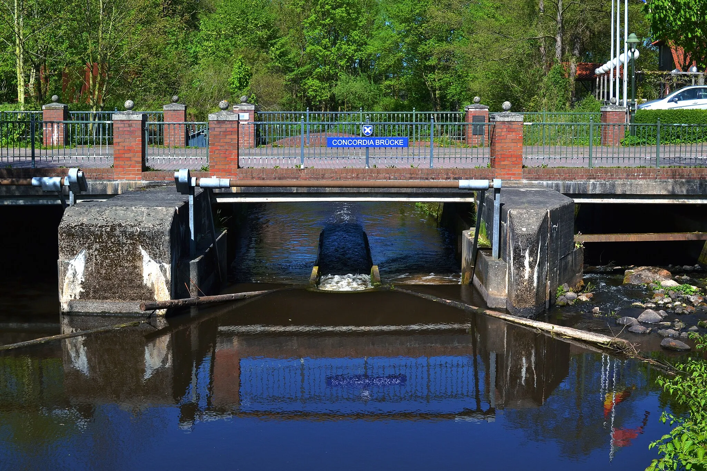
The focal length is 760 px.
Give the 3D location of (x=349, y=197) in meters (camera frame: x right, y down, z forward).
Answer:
(-0.07, -0.70, 14.19)

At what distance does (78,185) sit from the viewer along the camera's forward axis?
12734mm

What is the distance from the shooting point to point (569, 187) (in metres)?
14.5

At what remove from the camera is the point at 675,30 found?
14156mm

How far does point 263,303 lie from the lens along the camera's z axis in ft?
40.9

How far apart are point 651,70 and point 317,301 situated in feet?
101

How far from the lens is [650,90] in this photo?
36312mm

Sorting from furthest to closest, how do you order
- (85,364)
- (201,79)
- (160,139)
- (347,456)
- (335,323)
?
(201,79) → (160,139) → (335,323) → (85,364) → (347,456)

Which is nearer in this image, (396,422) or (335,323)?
(396,422)

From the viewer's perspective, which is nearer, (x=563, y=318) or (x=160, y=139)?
(x=563, y=318)

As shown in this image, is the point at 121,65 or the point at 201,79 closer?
the point at 121,65

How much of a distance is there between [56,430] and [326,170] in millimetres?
8430

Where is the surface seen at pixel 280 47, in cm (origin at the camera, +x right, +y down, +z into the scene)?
(-433, -1109, 4491)

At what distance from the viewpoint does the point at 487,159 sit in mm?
15953

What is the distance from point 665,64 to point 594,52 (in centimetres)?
387

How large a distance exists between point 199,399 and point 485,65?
3043 cm

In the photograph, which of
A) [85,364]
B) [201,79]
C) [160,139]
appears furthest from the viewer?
[201,79]

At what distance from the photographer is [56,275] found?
14680 mm

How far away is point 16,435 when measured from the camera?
287 inches

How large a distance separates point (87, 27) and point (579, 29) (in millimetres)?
22312

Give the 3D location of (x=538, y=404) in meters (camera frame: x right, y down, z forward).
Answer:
(2.01, 1.84, 8.29)

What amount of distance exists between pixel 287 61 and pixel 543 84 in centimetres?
1654

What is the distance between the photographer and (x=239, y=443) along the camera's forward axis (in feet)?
23.7
